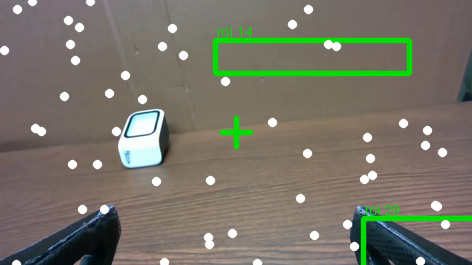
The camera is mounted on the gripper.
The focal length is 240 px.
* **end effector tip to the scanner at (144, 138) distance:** 0.449 meters.
